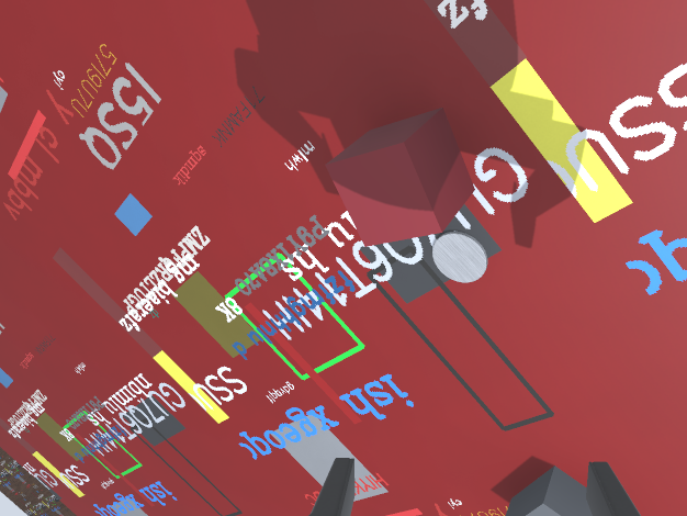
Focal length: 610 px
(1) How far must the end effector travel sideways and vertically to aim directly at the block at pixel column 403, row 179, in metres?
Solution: left by 0.021 and up by 0.074
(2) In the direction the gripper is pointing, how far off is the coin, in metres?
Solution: 0.098
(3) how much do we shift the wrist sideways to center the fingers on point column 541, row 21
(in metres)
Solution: right by 0.023
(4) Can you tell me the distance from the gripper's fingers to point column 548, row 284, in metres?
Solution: 0.100
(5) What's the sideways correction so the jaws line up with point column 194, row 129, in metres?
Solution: left by 0.118
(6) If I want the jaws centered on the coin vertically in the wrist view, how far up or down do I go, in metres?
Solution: up by 0.038
